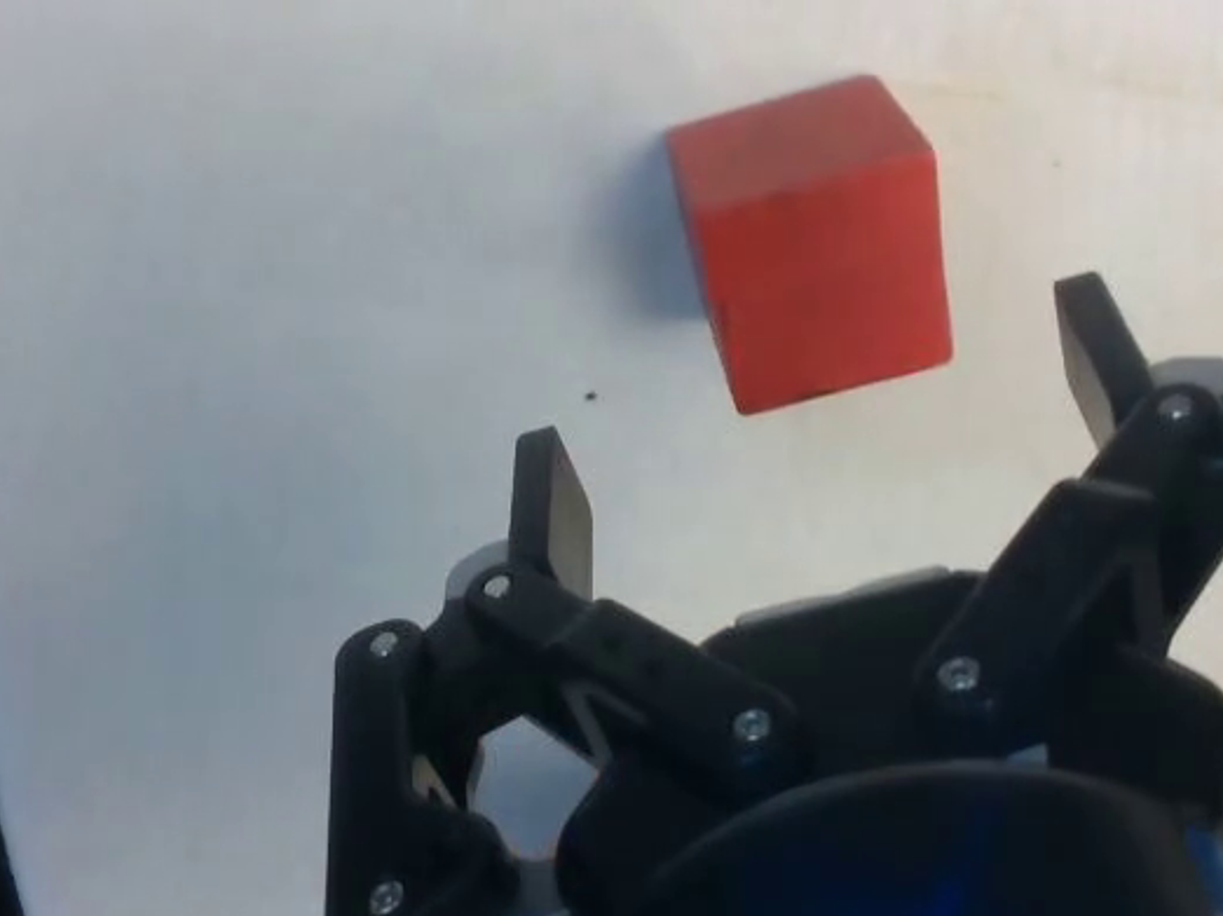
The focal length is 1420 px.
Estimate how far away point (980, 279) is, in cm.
34.8
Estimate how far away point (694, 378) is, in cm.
35.9
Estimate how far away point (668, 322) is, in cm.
35.0
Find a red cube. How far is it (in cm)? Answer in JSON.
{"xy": [807, 188], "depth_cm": 27.8}
